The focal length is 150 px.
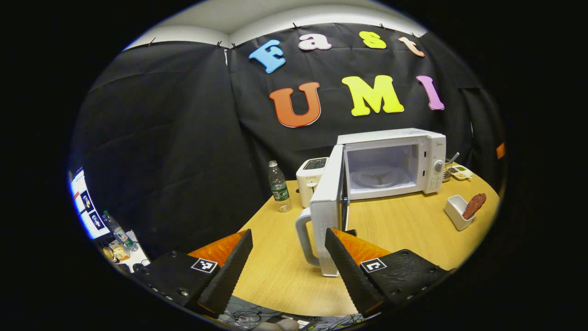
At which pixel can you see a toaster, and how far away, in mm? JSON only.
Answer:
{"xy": [310, 176], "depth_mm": 462}

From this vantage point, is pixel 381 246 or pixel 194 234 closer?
pixel 381 246

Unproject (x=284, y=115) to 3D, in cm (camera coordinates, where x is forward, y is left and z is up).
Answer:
(78.7, 5.3, 33.4)

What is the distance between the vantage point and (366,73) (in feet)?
2.034

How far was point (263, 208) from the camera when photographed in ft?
1.875

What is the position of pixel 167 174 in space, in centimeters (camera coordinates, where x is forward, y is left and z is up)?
(53.1, 62.3, -4.2)

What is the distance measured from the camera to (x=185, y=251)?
0.533 metres

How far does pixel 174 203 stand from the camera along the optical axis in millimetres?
548

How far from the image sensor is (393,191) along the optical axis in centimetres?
42.4

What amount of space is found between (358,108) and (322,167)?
50.3 cm

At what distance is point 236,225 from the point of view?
0.785 metres

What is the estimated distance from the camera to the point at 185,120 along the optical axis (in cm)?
58.6

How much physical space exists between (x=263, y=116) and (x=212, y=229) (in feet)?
2.646

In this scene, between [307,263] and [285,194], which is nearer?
[307,263]

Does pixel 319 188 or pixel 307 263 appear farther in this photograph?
pixel 307 263

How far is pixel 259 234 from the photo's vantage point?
40.8cm

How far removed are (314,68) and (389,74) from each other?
477mm

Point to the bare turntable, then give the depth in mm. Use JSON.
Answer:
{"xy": [377, 174], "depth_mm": 544}

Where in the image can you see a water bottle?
(279, 185)

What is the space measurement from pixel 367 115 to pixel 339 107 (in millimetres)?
164
